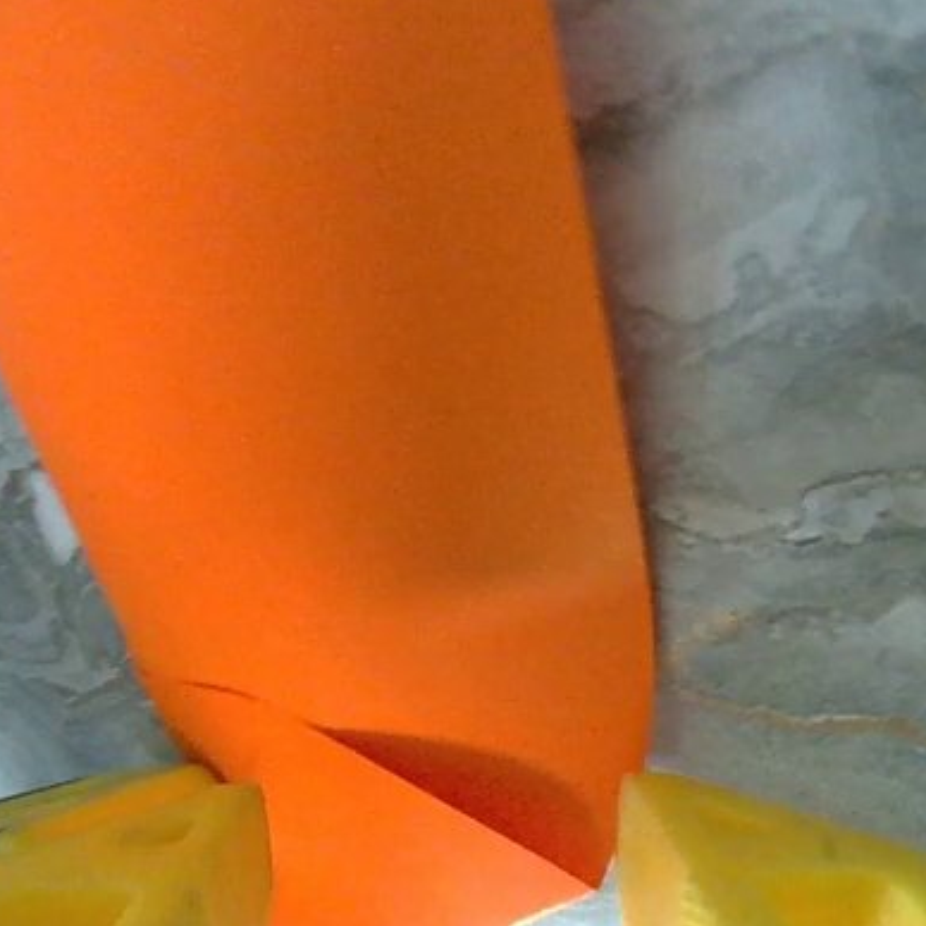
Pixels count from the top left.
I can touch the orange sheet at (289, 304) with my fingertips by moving 1.7 centimetres to the left, 4.5 centimetres up and 2.9 centimetres forward.
